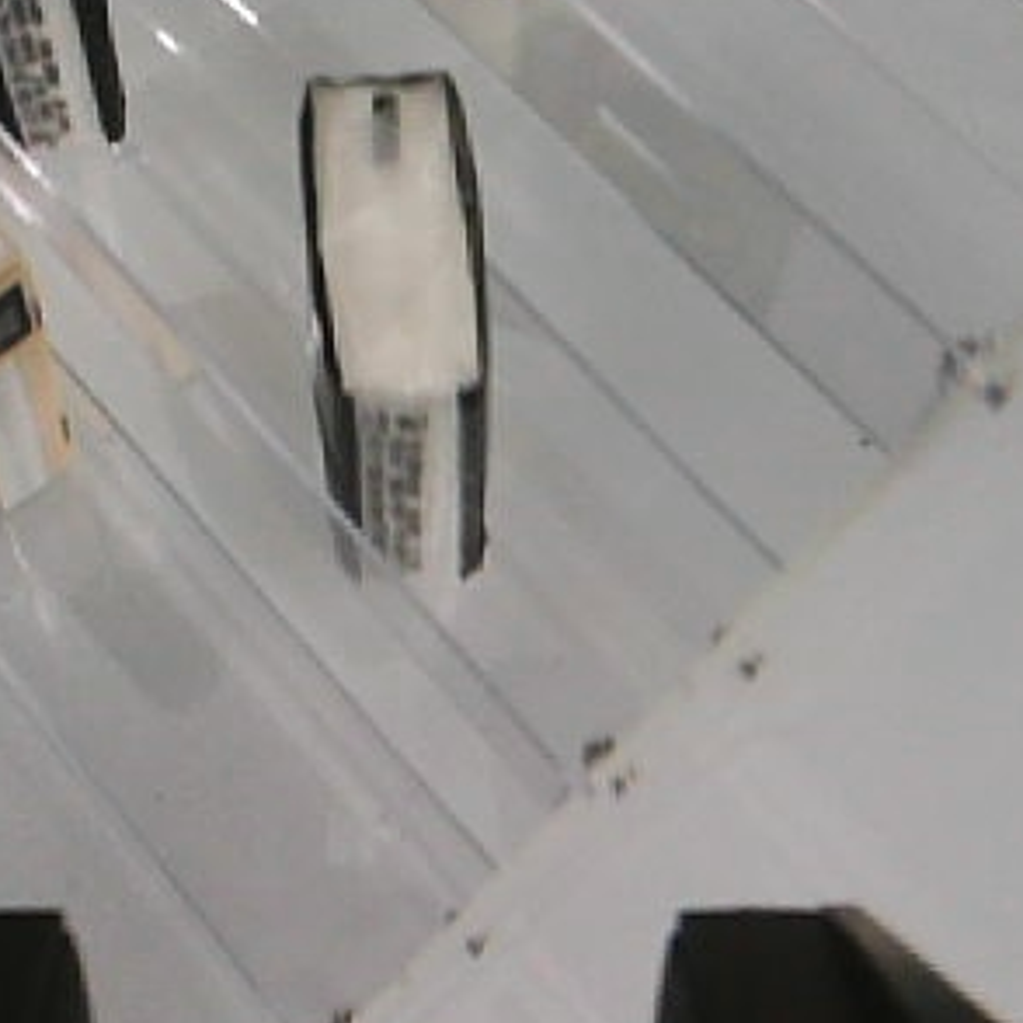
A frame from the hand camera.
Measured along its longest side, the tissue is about 9 cm.
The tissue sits 25 cm from the camera.
